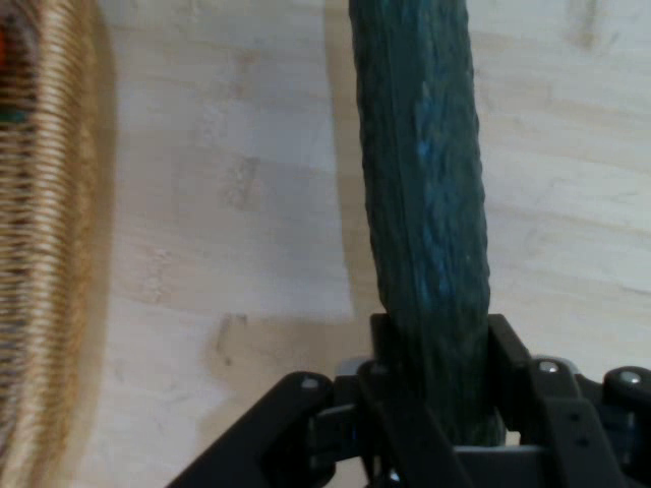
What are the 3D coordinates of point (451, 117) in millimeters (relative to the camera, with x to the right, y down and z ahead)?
(31, -32, 155)

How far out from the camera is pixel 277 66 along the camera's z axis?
258 mm

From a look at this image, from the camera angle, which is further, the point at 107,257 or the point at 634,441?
the point at 107,257

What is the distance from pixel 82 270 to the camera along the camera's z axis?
0.804ft

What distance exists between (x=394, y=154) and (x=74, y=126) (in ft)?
0.465

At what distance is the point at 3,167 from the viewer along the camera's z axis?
0.241m

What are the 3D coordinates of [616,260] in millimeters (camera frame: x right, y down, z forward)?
(109, 7, 233)

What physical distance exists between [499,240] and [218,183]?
0.376 ft

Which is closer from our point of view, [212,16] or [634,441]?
[634,441]

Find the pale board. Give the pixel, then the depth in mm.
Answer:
[235,203], 250 mm

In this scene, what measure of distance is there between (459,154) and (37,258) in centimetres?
15.8

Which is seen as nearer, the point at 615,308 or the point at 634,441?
the point at 634,441

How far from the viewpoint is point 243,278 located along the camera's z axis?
245 millimetres

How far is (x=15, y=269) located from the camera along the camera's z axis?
234 mm

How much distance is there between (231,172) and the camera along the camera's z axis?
0.829 ft

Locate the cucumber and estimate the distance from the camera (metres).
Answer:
(421, 203), 0.155 metres

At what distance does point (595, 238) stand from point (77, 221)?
0.198 meters

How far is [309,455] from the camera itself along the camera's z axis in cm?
12.8

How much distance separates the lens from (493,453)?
10.8cm
